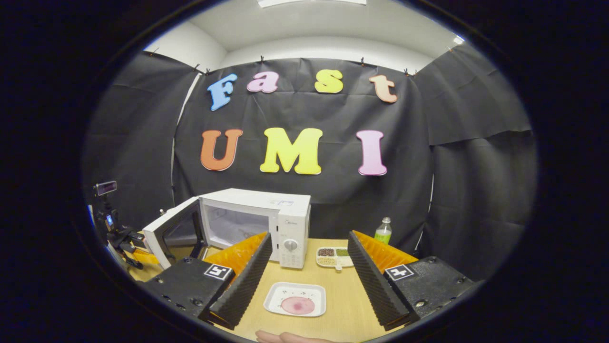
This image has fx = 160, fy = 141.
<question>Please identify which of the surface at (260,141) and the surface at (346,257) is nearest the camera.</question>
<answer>the surface at (346,257)</answer>
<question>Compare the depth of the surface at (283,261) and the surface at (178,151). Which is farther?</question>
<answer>the surface at (178,151)</answer>
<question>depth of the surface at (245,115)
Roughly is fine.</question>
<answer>about 89 cm</answer>
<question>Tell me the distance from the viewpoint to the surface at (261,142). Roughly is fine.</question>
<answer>about 89 cm</answer>
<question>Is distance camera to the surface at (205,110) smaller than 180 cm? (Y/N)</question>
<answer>Y</answer>
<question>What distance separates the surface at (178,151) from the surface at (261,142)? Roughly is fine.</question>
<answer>about 61 cm</answer>
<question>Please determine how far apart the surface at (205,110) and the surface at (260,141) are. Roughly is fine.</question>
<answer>about 50 cm</answer>
